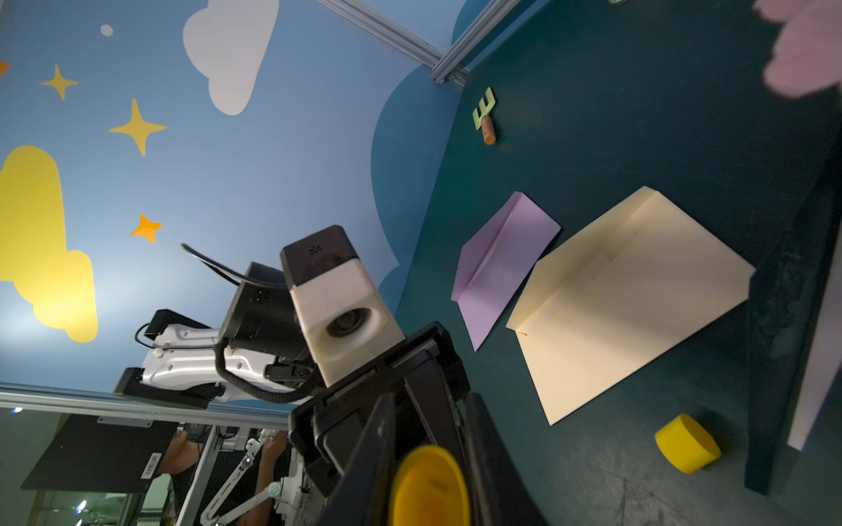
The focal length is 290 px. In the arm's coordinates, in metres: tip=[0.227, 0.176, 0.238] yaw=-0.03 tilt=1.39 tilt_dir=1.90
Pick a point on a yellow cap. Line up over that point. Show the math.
Yellow cap: at (688, 446)
Where the gripper would land: (771, 466)
Offset right in the image ≈ -0.029 m
Offset up in the image ≈ 0.011 m
Image right, in the arm's axes = (cos(yaw), sin(yaw)) = (cos(-0.03), sin(-0.03)) = (1.000, -0.030)
Image up, in the arm's axes = (-sin(yaw), cos(yaw)) = (0.030, 1.000)
Move = offset right × image right + offset up × image up = -0.029 × (1.000, -0.030) + 0.011 × (0.030, 1.000) = (-0.029, 0.012) m
Goal = tip + move = (0.227, 0.176) + (-0.029, 0.012) = (0.198, 0.188) m
Length of the move = √((-0.029)² + 0.012²) = 0.031 m
Lined up to begin with (within 0.02 m)? 0.031 ≥ 0.02, so no
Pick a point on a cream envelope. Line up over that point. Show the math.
Cream envelope: at (641, 278)
Where the gripper would land: (771, 466)
Offset right in the image ≈ -0.012 m
Offset up in the image ≈ 0.134 m
Image right, in the arm's axes = (cos(yaw), sin(yaw)) = (cos(-0.03), sin(-0.03)) = (1.000, -0.030)
Image up, in the arm's axes = (-sin(yaw), cos(yaw)) = (0.030, 1.000)
Move = offset right × image right + offset up × image up = -0.012 × (1.000, -0.030) + 0.134 × (0.030, 1.000) = (-0.008, 0.134) m
Goal = tip + move = (0.227, 0.176) + (-0.008, 0.134) = (0.219, 0.310) m
Length of the move = √((-0.008)² + 0.134²) = 0.134 m
Lined up to begin with (within 0.02 m)? 0.134 ≥ 0.02, so no
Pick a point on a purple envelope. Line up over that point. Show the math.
Purple envelope: at (501, 253)
Where the gripper would land: (771, 466)
Offset right in the image ≈ -0.170 m
Offset up in the image ≈ 0.275 m
Image right, in the arm's axes = (cos(yaw), sin(yaw)) = (cos(-0.03), sin(-0.03)) = (1.000, -0.030)
Image up, in the arm's axes = (-sin(yaw), cos(yaw)) = (0.030, 1.000)
Move = offset right × image right + offset up × image up = -0.170 × (1.000, -0.030) + 0.275 × (0.030, 1.000) = (-0.162, 0.280) m
Goal = tip + move = (0.227, 0.176) + (-0.162, 0.280) = (0.065, 0.456) m
Length of the move = √((-0.162)² + 0.280²) = 0.323 m
Lined up to begin with (within 0.02 m)? 0.323 ≥ 0.02, so no
